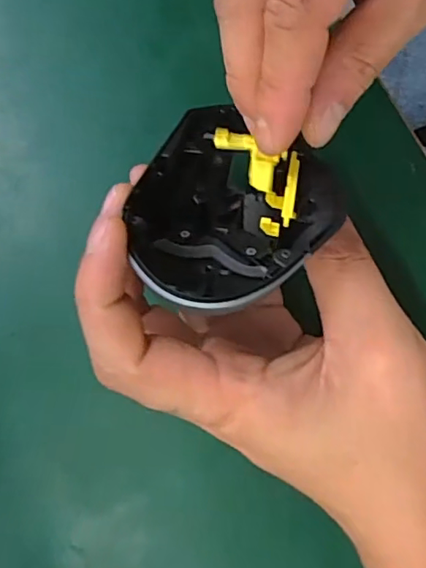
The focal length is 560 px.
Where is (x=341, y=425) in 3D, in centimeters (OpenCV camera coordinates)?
(4.2, 4.4, 19.6)

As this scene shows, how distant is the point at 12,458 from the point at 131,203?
148 millimetres

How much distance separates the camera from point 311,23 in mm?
168

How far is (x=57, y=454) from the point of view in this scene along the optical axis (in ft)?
0.927

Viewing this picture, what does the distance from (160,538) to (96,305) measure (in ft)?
0.460

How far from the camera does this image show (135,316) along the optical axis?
18.5 centimetres

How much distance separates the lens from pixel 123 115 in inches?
11.66

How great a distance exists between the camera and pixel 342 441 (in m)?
0.196

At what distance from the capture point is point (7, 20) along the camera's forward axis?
0.301 meters

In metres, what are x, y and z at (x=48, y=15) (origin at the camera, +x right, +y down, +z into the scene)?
(-0.096, -0.156, 0.301)

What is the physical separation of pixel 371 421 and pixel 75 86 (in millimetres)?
224

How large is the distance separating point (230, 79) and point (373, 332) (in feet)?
0.340

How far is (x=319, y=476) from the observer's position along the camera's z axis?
205mm

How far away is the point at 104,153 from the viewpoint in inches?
11.65

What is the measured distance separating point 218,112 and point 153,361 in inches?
4.82

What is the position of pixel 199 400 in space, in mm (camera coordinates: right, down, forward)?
(-4, 35, 192)

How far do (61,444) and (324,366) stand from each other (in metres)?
0.144

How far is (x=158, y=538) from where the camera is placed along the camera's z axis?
10.81 inches
